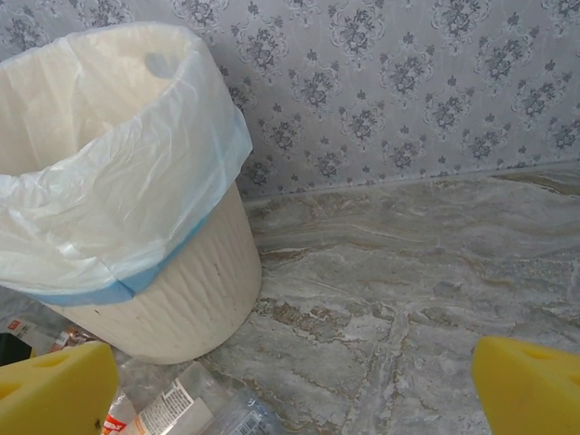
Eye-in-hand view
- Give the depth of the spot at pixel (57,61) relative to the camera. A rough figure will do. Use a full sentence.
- By my estimate, the spot at pixel (57,61) is 387 mm from the camera.
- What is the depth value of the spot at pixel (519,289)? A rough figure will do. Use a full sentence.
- By my estimate, the spot at pixel (519,289) is 414 mm from the camera.
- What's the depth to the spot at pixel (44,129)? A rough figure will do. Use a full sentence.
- Looking through the camera, the spot at pixel (44,129) is about 410 mm away.
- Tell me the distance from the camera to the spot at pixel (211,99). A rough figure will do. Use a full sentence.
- Measured from the camera, the spot at pixel (211,99) is 271 mm away.
